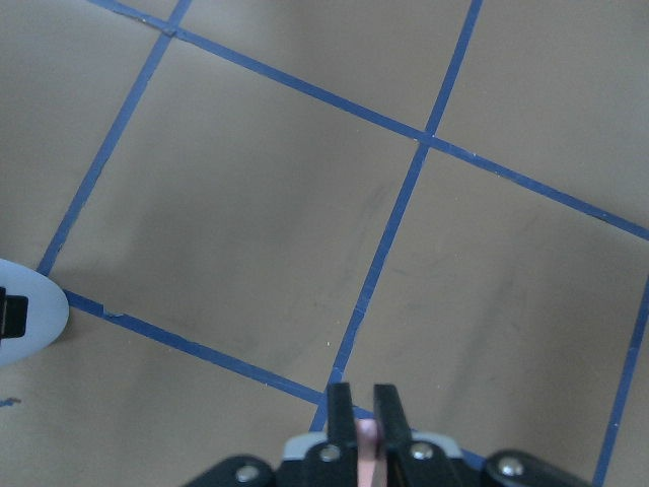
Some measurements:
Operator: What's the spatial distance between point x=326, y=93 and point x=564, y=54? Give it in cm. Answer in JSON.
Robot: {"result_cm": 22.9}
Operator: In this image, is point x=541, y=272 over 90 cm away from the camera? Answer in JSON.
Robot: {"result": false}
Operator: Report the depth value at point x=370, y=247. Give it in cm. Answer in JSON.
Robot: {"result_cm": 39.4}
Operator: Point x=460, y=368 is less than 17 cm from camera, true? Answer in JSON.
Robot: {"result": false}
Operator: How much distance separates the camera from point x=587, y=410? Give it in cm. Answer in JSON.
Robot: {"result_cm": 39.3}
Operator: Checking: how far is point x=326, y=93 from my camera right now? Give it in cm. Answer in JSON.
Robot: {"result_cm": 41.0}
Operator: Need depth of point x=564, y=54 from the camera. Give it in cm. Answer in JSON.
Robot: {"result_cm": 43.9}
